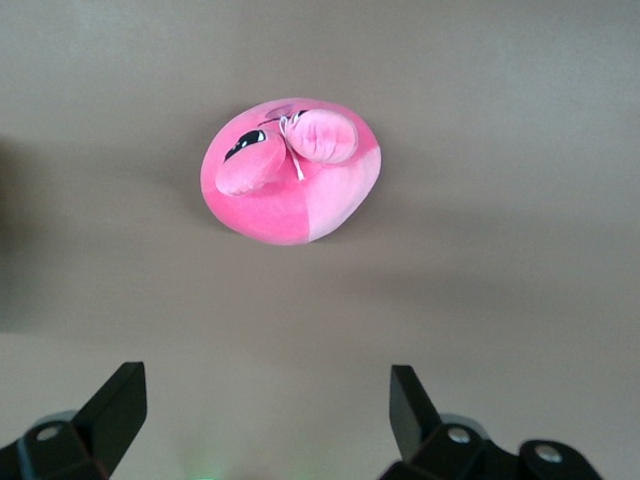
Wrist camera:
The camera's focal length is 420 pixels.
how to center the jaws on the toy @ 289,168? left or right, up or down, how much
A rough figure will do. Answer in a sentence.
I'd say 0.00m right and 0.08m up.
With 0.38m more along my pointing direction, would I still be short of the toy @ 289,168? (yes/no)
No
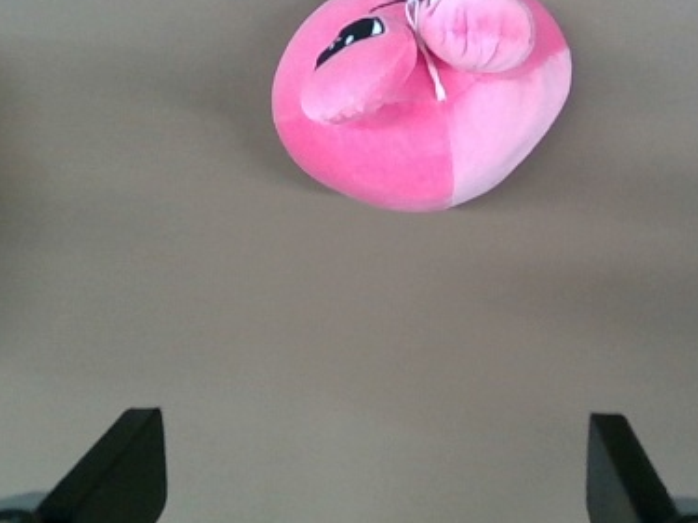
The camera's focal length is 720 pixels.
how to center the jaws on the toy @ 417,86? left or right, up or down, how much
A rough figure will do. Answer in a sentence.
I'd say 0.01m right and 0.08m up.
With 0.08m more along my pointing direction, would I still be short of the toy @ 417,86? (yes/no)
Yes
